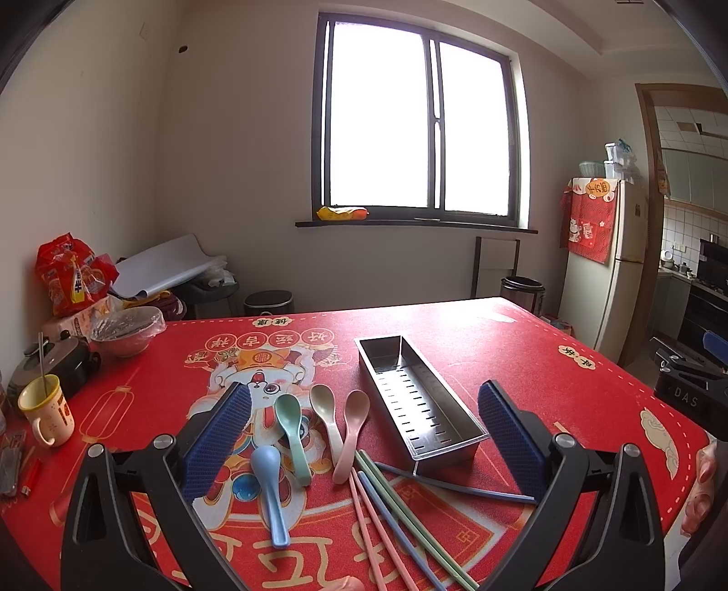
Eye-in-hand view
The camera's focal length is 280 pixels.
Q1. Could you check which is nearer to the camera, pixel (577,164) or pixel (367,408)?
A1. pixel (367,408)

Q2. distance pixel (405,516) and pixel (386,303)
Use cm.
A2. 135.1

Q3. Please report the distance between the lens and pixel (245,444). Use cm.
A3. 30.0

Q4. Is distance camera to pixel (526,463) smaller than 3.5 cm? Write 1 for yes and 0 for no.
A4. 0

Q5. Tell me the distance from the viewpoint to pixel (414,109). Use cm.
A5. 135.4

Q6. Estimate how far from the lens pixel (405,516) is. Use cm.
A6. 21.0

Q7. Pixel (414,109) from pixel (577,164), distance in cm?
A7. 136.9

